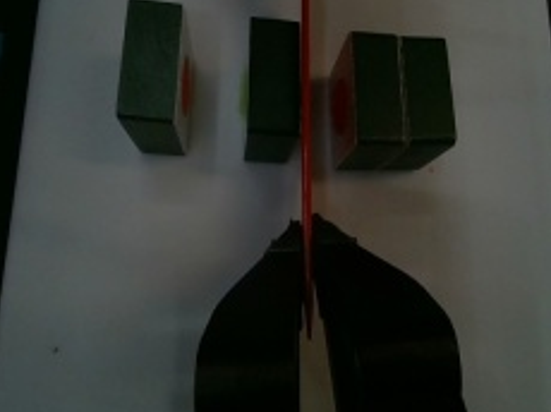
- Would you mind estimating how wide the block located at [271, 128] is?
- 17 mm
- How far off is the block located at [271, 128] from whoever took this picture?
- 127 mm
